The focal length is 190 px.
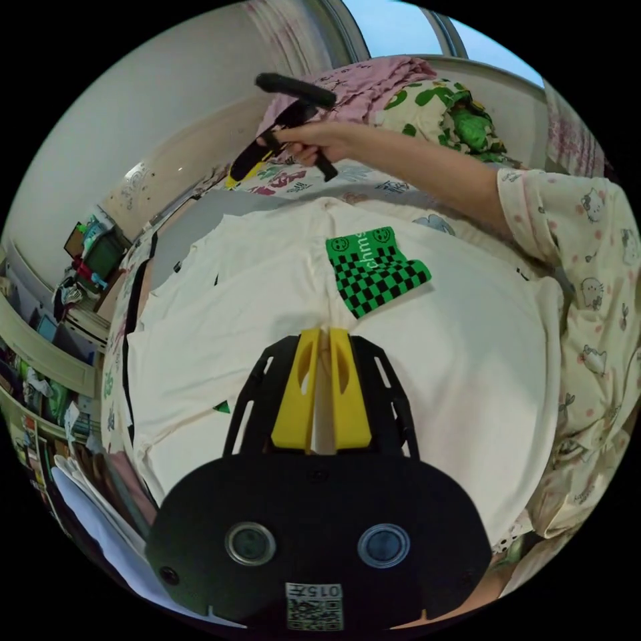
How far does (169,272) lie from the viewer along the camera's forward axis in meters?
0.64

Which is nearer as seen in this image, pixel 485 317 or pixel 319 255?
pixel 485 317

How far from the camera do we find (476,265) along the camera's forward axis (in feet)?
0.91

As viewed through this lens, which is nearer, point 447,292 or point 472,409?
point 472,409

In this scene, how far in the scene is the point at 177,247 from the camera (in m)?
0.78

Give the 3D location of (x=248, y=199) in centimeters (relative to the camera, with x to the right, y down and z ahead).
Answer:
(-38.9, -65.1, 78.0)

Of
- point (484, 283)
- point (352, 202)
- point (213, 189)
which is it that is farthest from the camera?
point (213, 189)

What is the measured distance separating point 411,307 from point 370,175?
67.3 centimetres

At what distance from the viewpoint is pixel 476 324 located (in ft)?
0.76

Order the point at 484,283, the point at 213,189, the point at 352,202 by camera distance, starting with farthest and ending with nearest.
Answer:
the point at 213,189 > the point at 352,202 > the point at 484,283

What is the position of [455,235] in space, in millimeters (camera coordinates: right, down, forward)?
(311, -216, 346)

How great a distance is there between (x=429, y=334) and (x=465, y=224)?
1.223 ft

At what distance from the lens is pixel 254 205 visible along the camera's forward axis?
689 millimetres

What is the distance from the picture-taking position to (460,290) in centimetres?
26.1

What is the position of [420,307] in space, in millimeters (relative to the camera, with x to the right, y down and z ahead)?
(146, -30, 262)

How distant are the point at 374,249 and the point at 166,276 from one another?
33.64 inches

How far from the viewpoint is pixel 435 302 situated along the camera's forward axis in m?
0.26

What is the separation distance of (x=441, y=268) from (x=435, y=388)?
21.1 centimetres

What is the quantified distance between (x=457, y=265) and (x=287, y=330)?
1.067 ft

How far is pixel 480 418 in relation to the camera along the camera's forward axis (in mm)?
172

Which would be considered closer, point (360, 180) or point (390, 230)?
point (390, 230)

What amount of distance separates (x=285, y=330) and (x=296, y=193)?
67.6 centimetres

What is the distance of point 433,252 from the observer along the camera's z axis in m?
0.31
